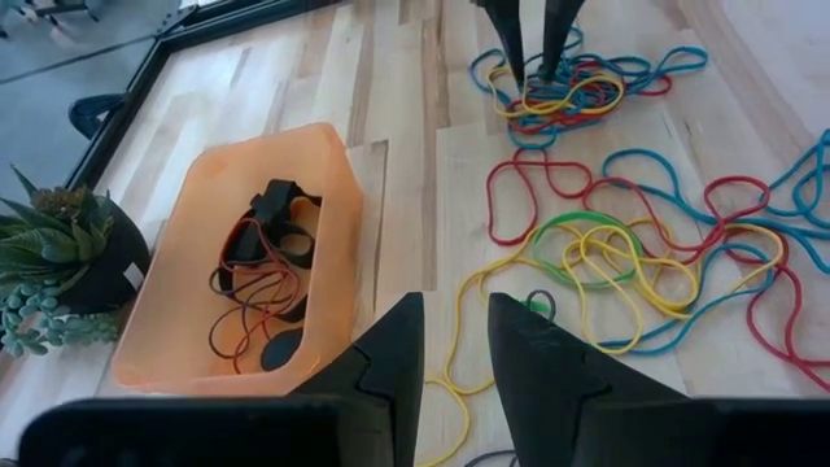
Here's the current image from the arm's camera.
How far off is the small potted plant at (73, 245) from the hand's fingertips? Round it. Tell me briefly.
Estimated at 12 inches.
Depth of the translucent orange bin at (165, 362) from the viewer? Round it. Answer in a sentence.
The translucent orange bin at (165, 362) sits about 11 inches away.
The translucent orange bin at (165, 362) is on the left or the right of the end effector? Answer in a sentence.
For the translucent orange bin at (165, 362), it's left.
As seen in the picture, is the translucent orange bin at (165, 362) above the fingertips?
No.
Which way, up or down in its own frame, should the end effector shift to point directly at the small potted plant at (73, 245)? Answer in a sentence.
In gripper coordinates, the vertical direction toward the small potted plant at (73, 245) is down.
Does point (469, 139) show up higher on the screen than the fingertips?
Yes.
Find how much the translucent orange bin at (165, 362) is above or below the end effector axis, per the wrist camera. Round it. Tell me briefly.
A correction of 5 inches down.
